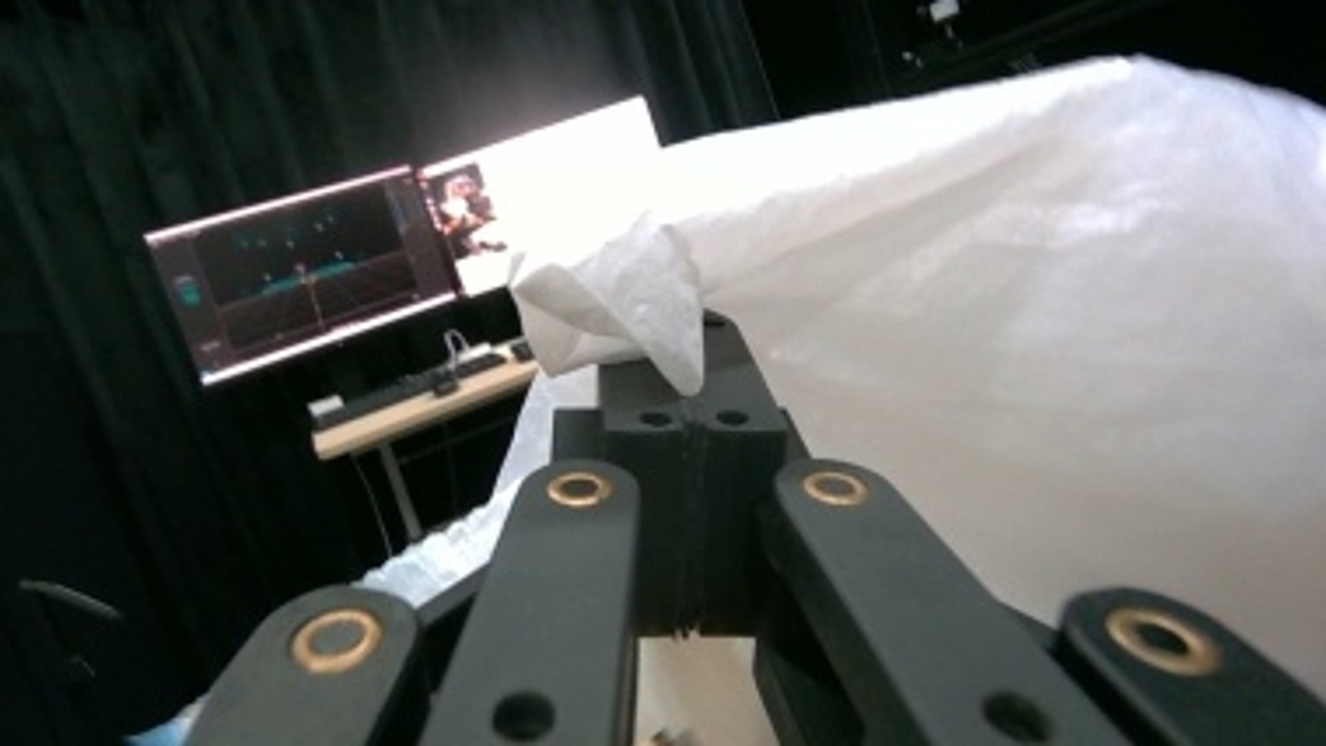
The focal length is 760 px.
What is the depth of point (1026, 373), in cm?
13.1
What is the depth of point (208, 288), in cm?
162.9
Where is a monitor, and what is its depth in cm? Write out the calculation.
Pixel: (313, 264)
Endpoints: (174, 310), (435, 229)
Span in the image = √((435 − 174)² + (310 − 229)²) = 273 px
Actual span ≈ 59.0 cm
Depth = focal length × actual span / span in the image = 760 × 59.0 / 273 = 164.2 cm
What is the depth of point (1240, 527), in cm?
11.9
